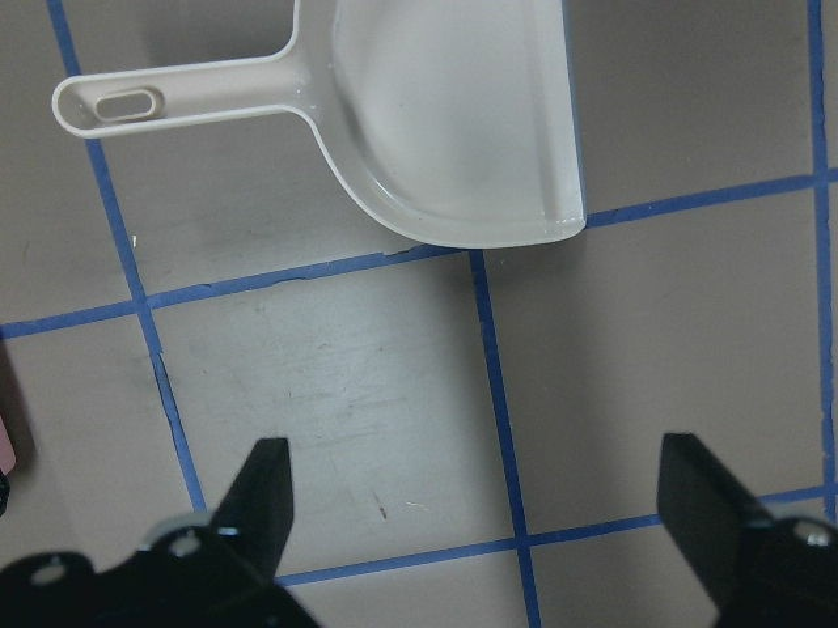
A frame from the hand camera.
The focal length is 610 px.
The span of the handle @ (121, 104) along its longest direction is 13 cm.
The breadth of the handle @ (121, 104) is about 3 cm.
